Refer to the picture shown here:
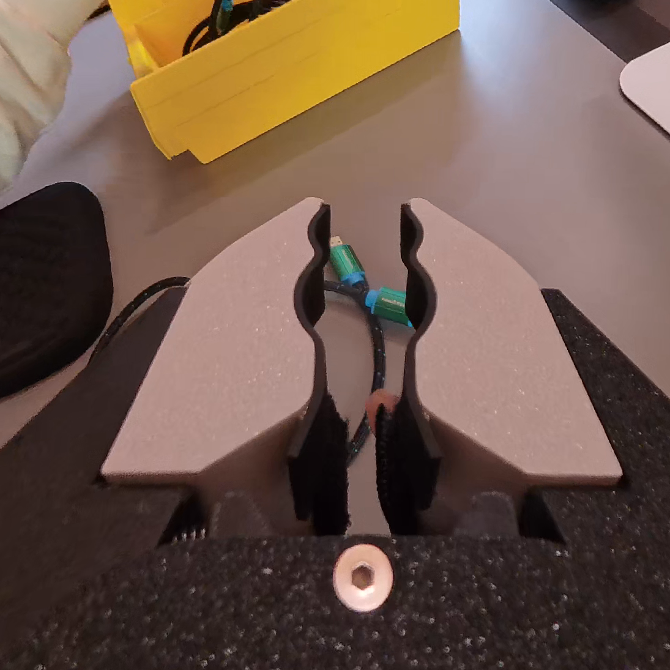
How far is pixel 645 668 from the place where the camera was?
49 millimetres

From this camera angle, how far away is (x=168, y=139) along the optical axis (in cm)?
38.4

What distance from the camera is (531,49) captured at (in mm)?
364

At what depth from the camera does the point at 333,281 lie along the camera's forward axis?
0.342 meters

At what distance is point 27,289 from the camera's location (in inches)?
15.70

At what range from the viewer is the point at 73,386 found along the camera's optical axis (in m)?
0.081

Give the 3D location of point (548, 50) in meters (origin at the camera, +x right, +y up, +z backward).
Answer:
(0.178, 0.236, -0.359)

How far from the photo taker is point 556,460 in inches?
2.68

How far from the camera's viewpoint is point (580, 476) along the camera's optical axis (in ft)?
0.217

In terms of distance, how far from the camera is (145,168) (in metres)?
0.447

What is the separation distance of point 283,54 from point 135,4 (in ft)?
0.712

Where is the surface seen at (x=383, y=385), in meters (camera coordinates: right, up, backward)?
(0.031, -0.027, -0.306)

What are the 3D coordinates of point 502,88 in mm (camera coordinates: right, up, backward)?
(136, 200, -359)

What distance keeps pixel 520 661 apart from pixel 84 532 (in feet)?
0.159
